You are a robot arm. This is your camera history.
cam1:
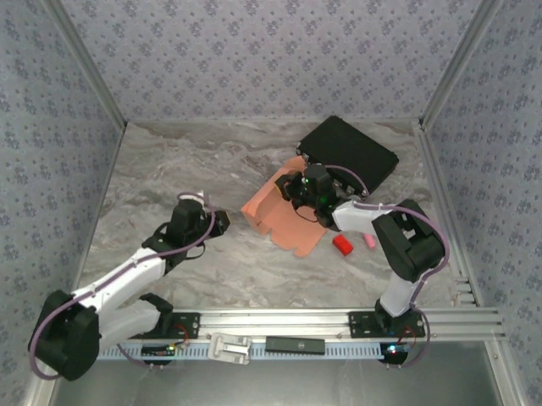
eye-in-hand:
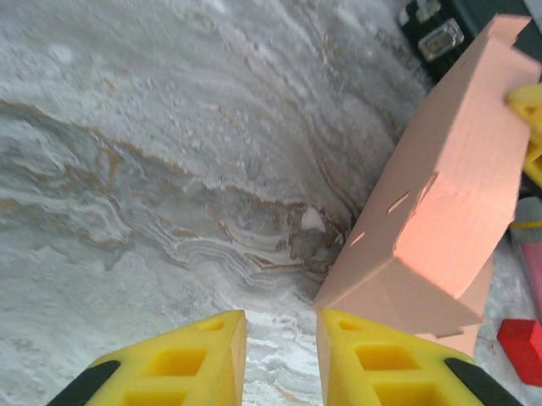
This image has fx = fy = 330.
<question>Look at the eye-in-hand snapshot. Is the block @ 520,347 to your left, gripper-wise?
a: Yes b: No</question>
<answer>b: No</answer>
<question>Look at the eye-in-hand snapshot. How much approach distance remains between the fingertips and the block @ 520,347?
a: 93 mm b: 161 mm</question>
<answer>b: 161 mm</answer>
